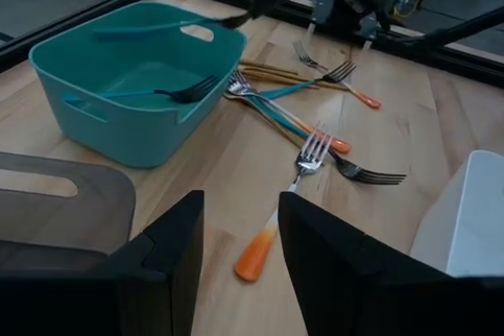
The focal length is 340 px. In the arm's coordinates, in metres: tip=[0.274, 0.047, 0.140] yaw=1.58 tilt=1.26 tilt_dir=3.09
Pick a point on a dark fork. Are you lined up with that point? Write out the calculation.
Dark fork: at (358, 174)
Where the gripper would land if lowered straight down: below the image
Offset right in the image ~ 0.164 m
Offset up in the image ~ 0.188 m
Image right, in the arm's axes = (cos(yaw), sin(yaw)) = (cos(1.58), sin(1.58)) = (-0.009, 1.000)
Image up, in the arm's axes = (-sin(yaw), cos(yaw)) = (-1.000, -0.009)
Move = offset right * image right + offset up * image up = 0.164 * (-0.009, 1.000) + 0.188 * (-1.000, -0.009) = (-0.189, 0.162) m
Goal = tip + move = (0.274, 0.047) + (-0.189, 0.162) = (0.085, 0.209) m
Length of the move = sqrt((-0.189)**2 + 0.162**2) = 0.249 m
Lined up (within 0.02 m)? 0.249 >= 0.02, so no
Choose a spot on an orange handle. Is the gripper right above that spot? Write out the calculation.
Orange handle: at (249, 264)
Where the gripper would land if lowered straight down: below the image
Offset right in the image ~ 0.042 m
Offset up in the image ~ 0.076 m
Image right, in the arm's axes = (cos(yaw), sin(yaw)) = (cos(1.58), sin(1.58)) = (-0.009, 1.000)
Image up, in the arm's axes = (-sin(yaw), cos(yaw)) = (-1.000, -0.009)
Move = offset right * image right + offset up * image up = 0.042 * (-0.009, 1.000) + 0.076 * (-1.000, -0.009) = (-0.076, 0.041) m
Goal = tip + move = (0.274, 0.047) + (-0.076, 0.041) = (0.198, 0.088) m
Length of the move = sqrt((-0.076)**2 + 0.041**2) = 0.086 m
Lined up (within 0.02 m)? 0.086 >= 0.02, so no
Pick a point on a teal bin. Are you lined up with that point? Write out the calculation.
Teal bin: at (136, 127)
Where the gripper would land if lowered straight down: below the image
Offset right in the image ~ -0.061 m
Offset up in the image ~ 0.152 m
Image right, in the arm's axes = (cos(yaw), sin(yaw)) = (cos(1.58), sin(1.58)) = (-0.009, 1.000)
Image up, in the arm's axes = (-sin(yaw), cos(yaw)) = (-1.000, -0.009)
Move = offset right * image right + offset up * image up = -0.061 * (-0.009, 1.000) + 0.152 * (-1.000, -0.009) = (-0.151, -0.062) m
Goal = tip + move = (0.274, 0.047) + (-0.151, -0.062) = (0.123, -0.015) m
Length of the move = sqrt((-0.151)**2 + (-0.062)**2) = 0.163 m
Lined up (within 0.02 m)? 0.163 >= 0.02, so no
